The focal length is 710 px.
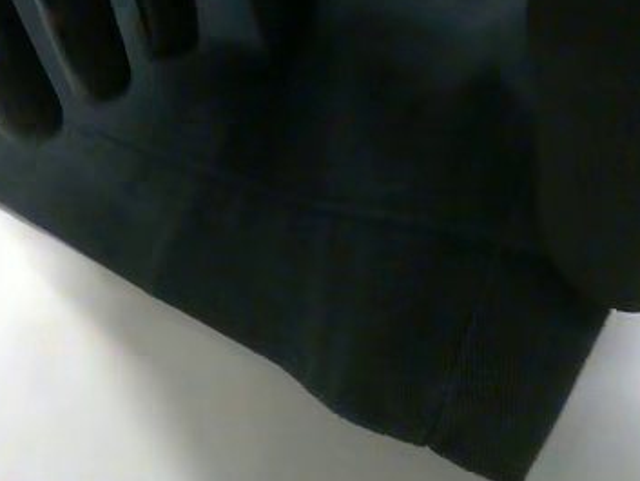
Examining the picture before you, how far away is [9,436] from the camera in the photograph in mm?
288

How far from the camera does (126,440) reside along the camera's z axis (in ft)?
0.919

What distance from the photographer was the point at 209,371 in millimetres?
289

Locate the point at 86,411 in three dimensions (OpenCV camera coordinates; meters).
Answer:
(-0.096, 0.070, 0.289)

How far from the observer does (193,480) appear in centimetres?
26.8

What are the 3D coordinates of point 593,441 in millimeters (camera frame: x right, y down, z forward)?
(92, 68, 249)

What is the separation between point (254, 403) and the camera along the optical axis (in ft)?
0.915

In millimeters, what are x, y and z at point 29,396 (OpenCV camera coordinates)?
(-123, 66, 296)

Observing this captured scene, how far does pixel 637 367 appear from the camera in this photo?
10.20 inches

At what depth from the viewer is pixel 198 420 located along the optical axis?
279mm

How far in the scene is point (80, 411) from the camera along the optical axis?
11.39 inches

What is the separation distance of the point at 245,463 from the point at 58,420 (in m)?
0.083

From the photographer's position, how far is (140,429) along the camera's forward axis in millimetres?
281
